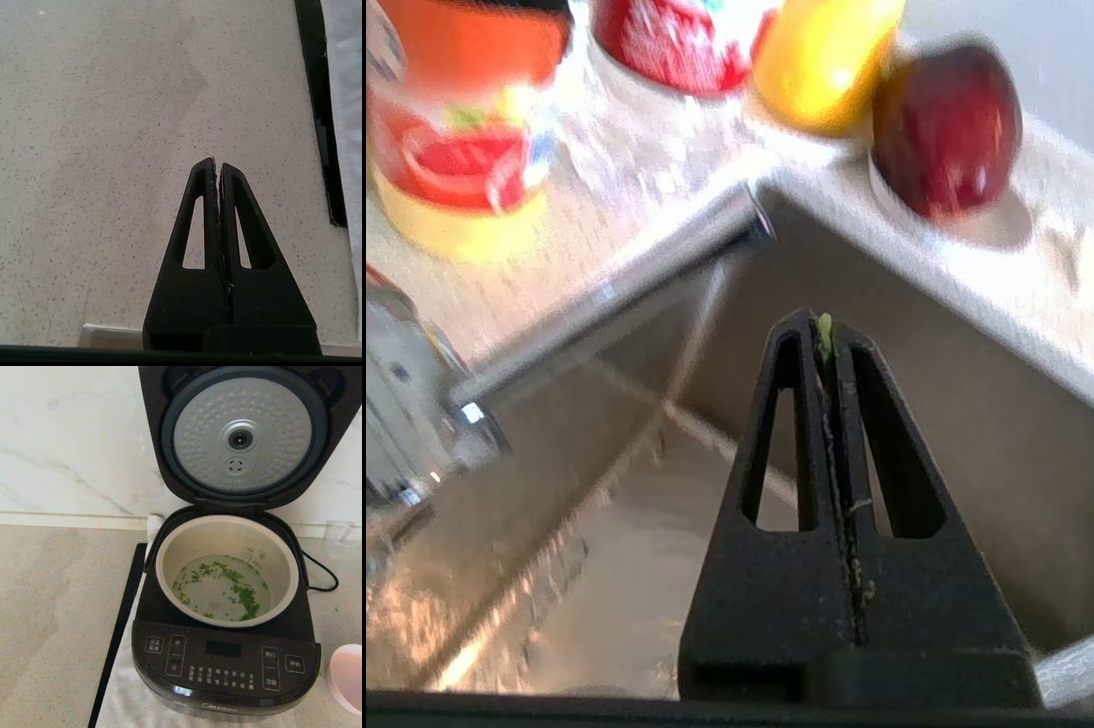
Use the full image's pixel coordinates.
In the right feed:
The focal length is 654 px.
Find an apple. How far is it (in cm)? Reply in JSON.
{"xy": [945, 126], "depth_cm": 33.9}
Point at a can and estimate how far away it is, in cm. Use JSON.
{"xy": [455, 132], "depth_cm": 20.3}
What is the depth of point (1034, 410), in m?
0.384
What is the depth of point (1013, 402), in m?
0.389
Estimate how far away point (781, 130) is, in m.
0.365
